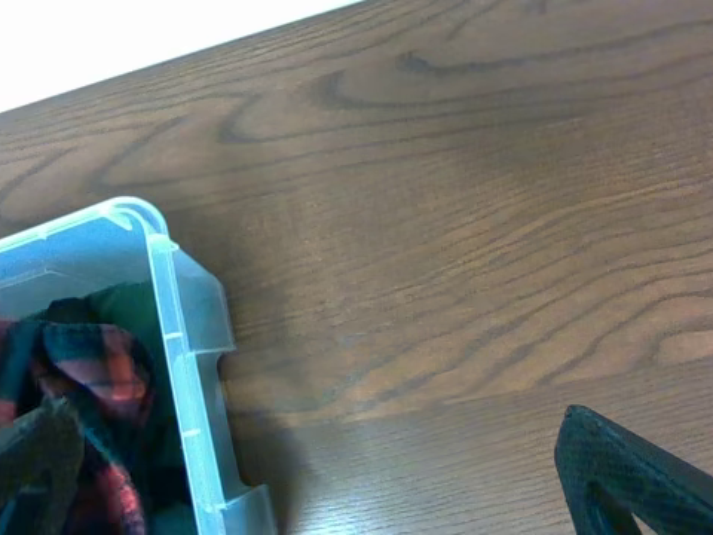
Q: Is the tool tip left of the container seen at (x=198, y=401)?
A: No.
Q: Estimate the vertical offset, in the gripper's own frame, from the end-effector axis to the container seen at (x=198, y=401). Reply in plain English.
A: The up/down offset of the container seen at (x=198, y=401) from the tool axis, in the gripper's frame, is 10.5 centimetres down.
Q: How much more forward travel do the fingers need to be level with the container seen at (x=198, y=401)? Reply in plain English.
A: Along the gripper's pointing direction, the container seen at (x=198, y=401) lies ahead of the fingertips by 13.5 centimetres.
